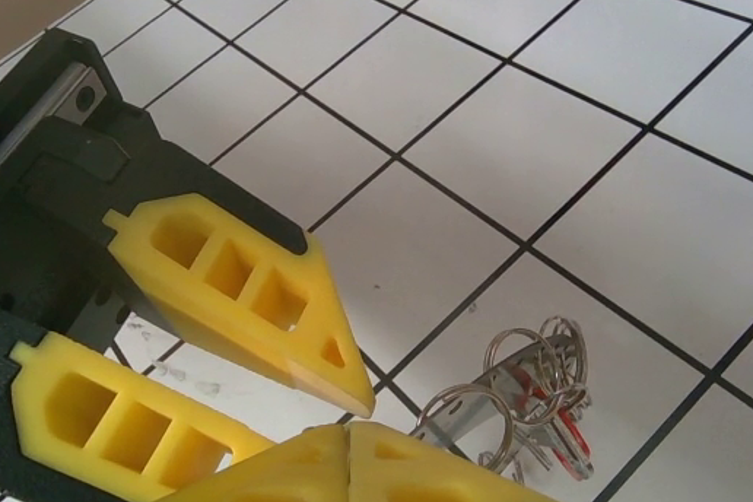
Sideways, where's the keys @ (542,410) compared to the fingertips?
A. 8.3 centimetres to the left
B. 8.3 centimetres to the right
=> B
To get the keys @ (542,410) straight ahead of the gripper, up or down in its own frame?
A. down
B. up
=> A
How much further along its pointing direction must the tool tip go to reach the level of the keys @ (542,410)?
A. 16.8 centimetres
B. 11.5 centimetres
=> B
